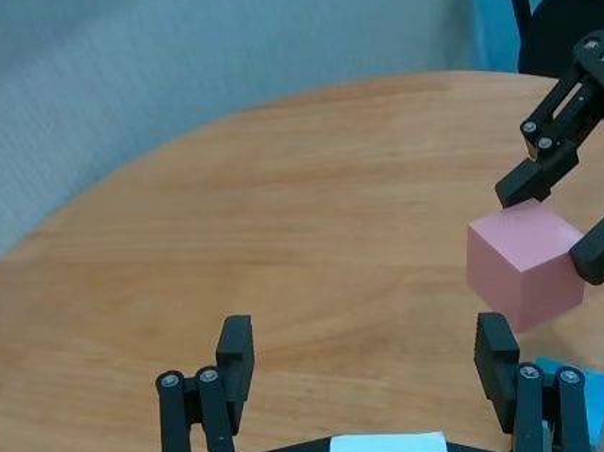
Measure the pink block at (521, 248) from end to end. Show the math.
Actual span ≈ 4.1 cm
Endpoints: (505, 208), (549, 319)
Apparent span = √((549 − 505)² + (319 − 208)²) = 119 px
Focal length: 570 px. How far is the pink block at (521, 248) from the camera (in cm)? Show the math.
Depth = focal length × actual span ÷ apparent span = 570 × 4.1 ÷ 119 = 19.6 cm
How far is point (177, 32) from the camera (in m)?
0.60
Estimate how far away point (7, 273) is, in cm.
44.7
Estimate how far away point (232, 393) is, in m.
0.14
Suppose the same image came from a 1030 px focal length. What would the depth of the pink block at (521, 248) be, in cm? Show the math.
Depth = focal length × actual span ÷ apparent span = 1030 × 4.1 ÷ 119 = 35.5 cm
